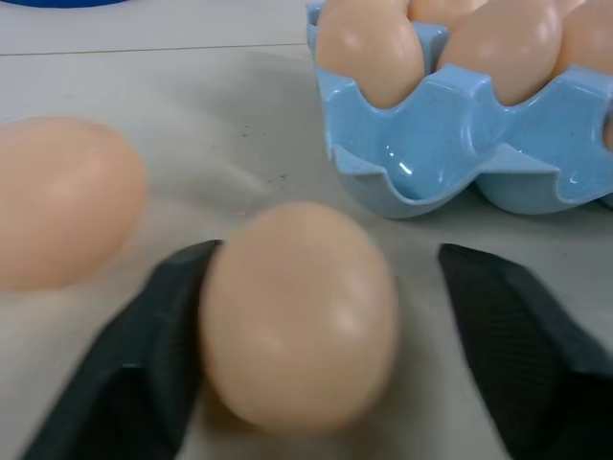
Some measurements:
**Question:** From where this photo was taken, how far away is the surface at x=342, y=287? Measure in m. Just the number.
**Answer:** 0.071

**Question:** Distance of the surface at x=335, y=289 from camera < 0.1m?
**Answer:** Yes

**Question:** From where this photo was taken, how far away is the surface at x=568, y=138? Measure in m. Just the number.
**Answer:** 0.124

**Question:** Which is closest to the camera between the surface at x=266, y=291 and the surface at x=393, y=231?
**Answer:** surface at x=266, y=291

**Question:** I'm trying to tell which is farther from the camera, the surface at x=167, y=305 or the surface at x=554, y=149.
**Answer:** surface at x=554, y=149

